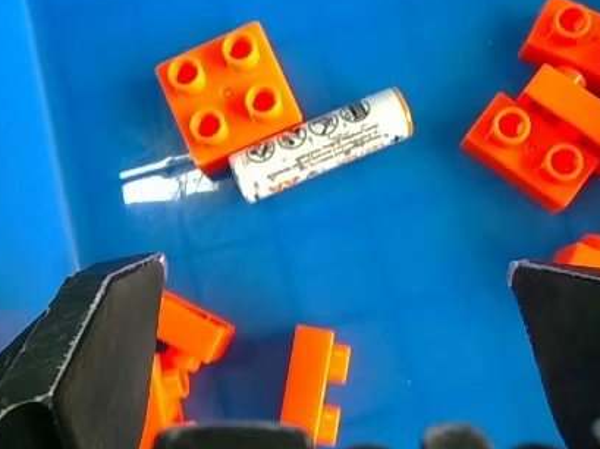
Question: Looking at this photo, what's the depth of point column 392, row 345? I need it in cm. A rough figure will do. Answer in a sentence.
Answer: The distance from the camera to point column 392, row 345 is 15 cm.

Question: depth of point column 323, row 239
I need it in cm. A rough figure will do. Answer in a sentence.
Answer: Point column 323, row 239 appears at a camera distance of 15 cm.

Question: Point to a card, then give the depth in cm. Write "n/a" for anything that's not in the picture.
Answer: n/a

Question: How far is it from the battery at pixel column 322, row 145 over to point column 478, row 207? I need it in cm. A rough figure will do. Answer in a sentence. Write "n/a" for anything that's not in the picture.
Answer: Going straight from the battery at pixel column 322, row 145 to point column 478, row 207 covers 5 cm.

